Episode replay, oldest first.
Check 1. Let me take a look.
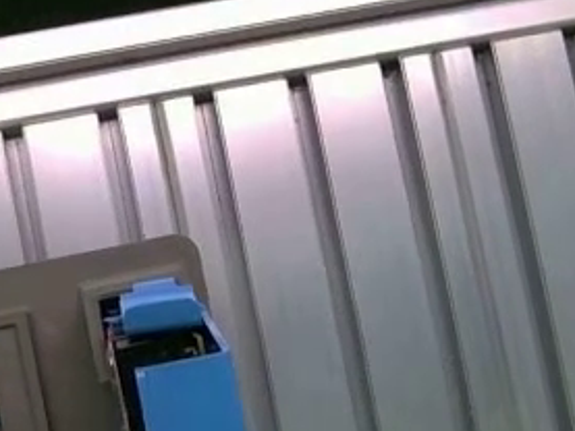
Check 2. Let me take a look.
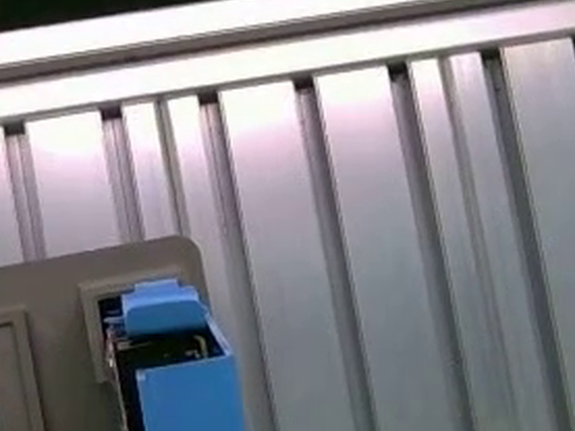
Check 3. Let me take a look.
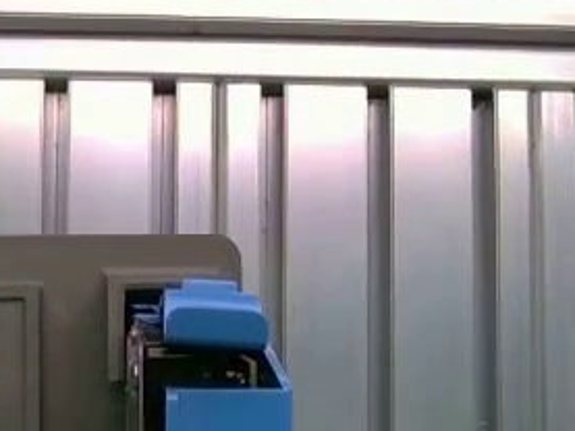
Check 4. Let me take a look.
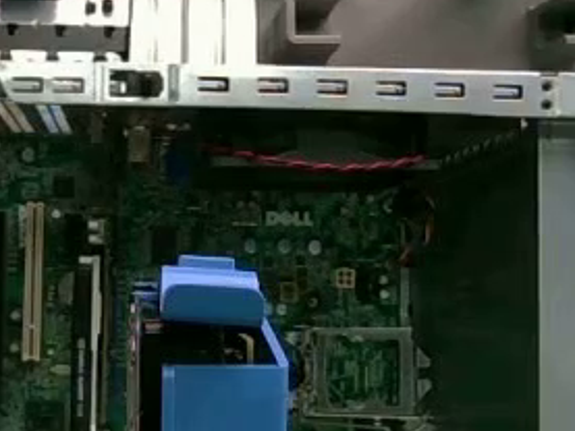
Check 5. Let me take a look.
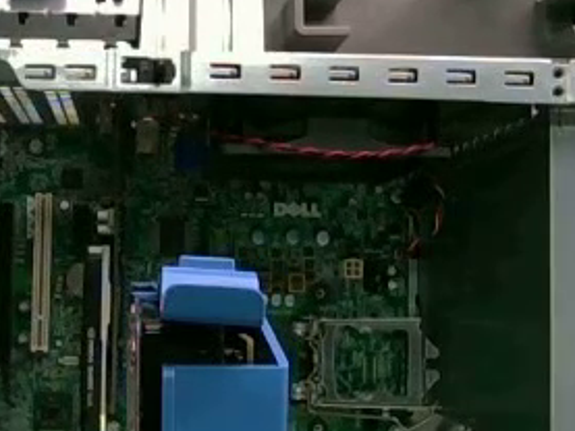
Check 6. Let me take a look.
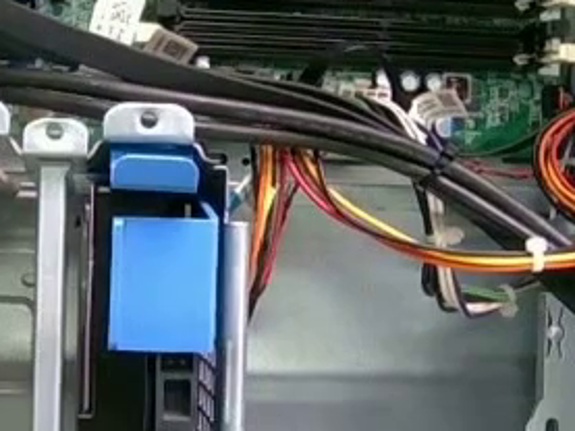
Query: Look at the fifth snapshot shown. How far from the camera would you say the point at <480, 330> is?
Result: 40.0 cm
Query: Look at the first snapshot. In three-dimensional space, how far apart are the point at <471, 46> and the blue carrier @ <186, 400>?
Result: 24.3 cm
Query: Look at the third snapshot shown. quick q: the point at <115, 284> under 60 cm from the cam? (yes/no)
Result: Yes
